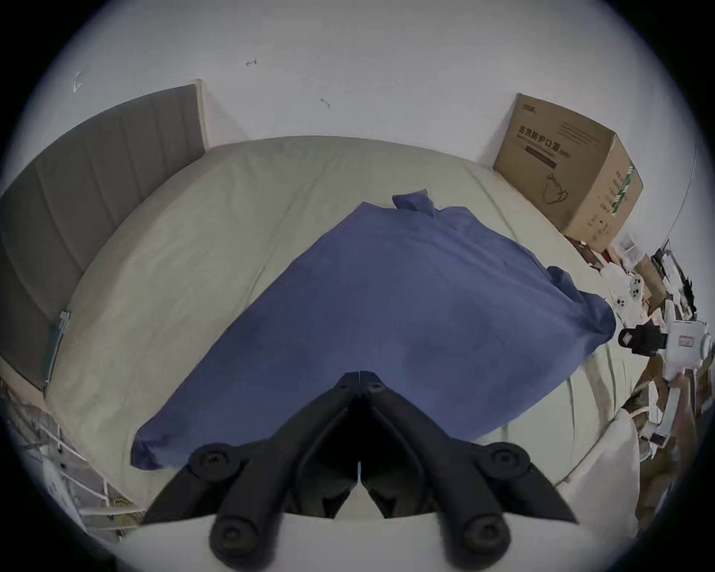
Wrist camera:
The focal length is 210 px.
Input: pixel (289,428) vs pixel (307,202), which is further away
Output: Pixel (307,202)
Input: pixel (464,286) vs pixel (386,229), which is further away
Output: Pixel (386,229)
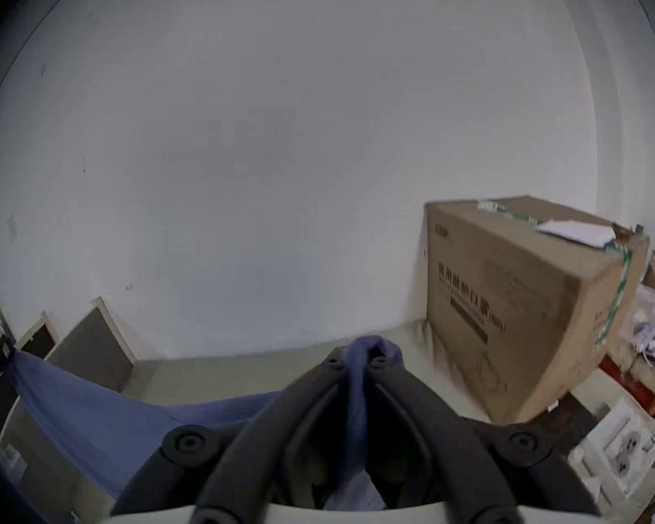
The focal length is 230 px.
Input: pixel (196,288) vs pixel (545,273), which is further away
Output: Pixel (196,288)
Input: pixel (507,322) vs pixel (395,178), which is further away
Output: Pixel (395,178)
